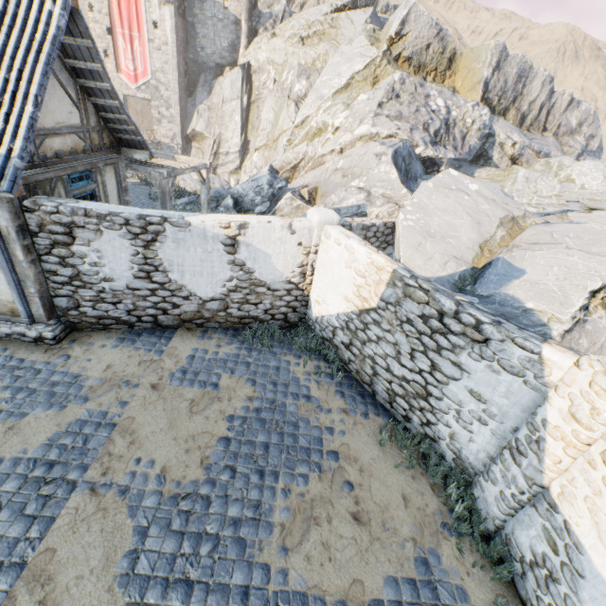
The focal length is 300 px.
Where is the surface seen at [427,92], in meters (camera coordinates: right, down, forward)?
(6.66, -11.28, 16.22)

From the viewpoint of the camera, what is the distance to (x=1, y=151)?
4.88 m

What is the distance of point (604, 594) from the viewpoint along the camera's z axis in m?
3.20

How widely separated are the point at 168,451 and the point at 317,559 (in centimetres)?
287

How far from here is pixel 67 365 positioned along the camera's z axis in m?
6.36

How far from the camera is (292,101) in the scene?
82.9 ft

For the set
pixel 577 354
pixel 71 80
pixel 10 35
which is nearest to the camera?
pixel 577 354

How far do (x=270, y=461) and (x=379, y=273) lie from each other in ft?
13.3

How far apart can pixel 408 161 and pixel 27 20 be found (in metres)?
12.8

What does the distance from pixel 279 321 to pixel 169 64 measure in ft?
118

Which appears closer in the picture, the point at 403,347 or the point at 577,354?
the point at 577,354

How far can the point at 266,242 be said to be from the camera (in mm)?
7129

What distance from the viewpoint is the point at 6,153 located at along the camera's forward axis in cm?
484

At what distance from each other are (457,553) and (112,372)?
6.97 m

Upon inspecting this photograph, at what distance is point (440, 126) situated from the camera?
15.9 metres

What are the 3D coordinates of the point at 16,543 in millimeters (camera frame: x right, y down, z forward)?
(-3670, 3076, 3883)

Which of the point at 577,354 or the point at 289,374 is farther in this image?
the point at 289,374

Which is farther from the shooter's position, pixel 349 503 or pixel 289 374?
pixel 289 374

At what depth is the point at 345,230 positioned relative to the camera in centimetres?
702

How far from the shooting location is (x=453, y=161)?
15.7 metres

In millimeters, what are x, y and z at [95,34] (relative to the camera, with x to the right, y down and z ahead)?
(-20492, -26467, 29875)

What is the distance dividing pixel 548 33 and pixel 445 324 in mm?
81502

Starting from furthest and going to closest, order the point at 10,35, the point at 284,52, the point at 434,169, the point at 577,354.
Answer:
the point at 284,52
the point at 434,169
the point at 10,35
the point at 577,354
